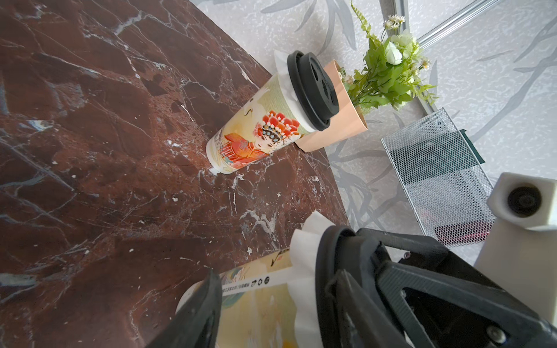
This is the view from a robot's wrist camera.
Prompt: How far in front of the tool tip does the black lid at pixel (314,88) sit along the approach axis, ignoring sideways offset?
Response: About 15.1 cm

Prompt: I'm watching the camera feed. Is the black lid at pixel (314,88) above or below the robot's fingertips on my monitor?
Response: Above

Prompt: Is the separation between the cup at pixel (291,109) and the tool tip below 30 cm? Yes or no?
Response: Yes

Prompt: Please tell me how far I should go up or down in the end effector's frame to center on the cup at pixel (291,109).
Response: Up: 5.0 cm

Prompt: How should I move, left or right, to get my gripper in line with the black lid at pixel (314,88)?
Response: Right

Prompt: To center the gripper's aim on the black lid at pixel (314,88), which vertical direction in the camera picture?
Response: Up

